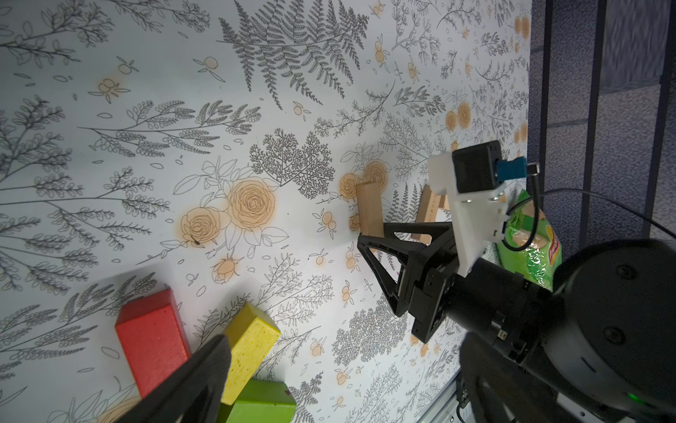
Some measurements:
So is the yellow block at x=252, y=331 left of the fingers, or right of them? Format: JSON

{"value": "left"}

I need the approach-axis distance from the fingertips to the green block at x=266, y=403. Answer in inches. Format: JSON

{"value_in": 1.9}

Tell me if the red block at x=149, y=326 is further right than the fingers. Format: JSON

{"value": false}

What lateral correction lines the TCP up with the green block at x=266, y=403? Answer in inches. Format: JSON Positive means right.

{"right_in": -2.5}

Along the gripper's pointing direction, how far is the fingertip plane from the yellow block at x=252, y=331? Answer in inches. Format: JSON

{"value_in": 2.5}

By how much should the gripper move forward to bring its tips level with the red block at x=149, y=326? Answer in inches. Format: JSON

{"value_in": 1.5}

